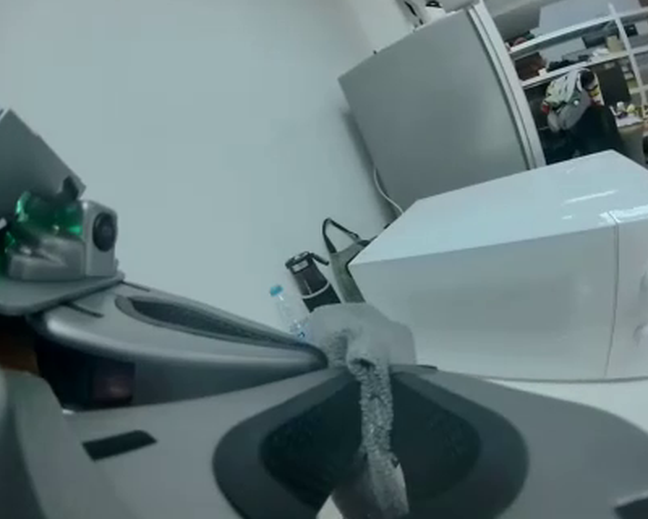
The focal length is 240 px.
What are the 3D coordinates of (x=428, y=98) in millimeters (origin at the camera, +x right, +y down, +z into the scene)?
(313, -516, 633)

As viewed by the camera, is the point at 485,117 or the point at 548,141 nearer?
the point at 485,117

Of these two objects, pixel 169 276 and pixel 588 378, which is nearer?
pixel 588 378

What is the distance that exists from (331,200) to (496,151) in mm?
577

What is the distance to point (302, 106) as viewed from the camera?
0.80 m

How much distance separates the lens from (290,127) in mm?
768

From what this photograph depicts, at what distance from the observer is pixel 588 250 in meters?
0.17

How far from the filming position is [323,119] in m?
0.85

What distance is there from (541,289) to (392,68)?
2.575 ft

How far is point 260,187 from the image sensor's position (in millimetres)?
690

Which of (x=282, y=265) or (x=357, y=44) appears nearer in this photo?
(x=282, y=265)

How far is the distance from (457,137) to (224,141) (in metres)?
0.70

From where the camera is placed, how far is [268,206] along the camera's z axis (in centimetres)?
70.0

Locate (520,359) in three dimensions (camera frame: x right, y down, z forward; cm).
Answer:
(29.1, 16.0, 28.4)

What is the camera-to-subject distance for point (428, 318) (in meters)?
0.36

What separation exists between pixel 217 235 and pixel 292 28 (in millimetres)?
919

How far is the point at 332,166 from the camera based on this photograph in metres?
0.86

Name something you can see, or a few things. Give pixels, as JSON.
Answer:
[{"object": "grey knitted cloth", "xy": [375, 469]}]
